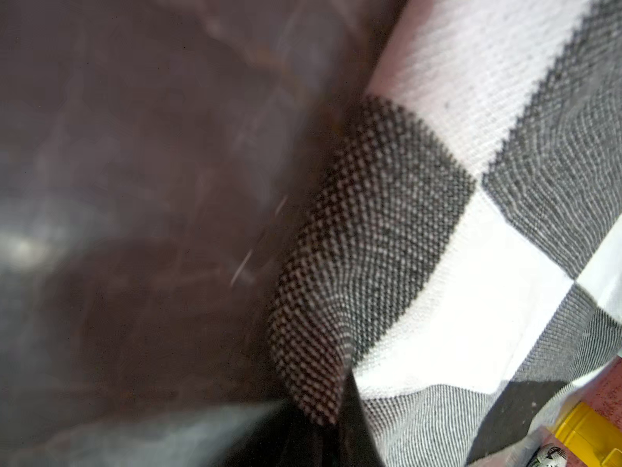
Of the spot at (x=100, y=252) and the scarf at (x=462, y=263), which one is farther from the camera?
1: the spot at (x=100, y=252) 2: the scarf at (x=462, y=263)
2
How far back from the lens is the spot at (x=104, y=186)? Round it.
2 in
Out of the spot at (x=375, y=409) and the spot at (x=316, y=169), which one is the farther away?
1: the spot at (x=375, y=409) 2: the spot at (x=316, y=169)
1
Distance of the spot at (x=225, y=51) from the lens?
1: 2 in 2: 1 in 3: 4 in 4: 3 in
1
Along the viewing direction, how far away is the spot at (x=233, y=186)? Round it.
2 in
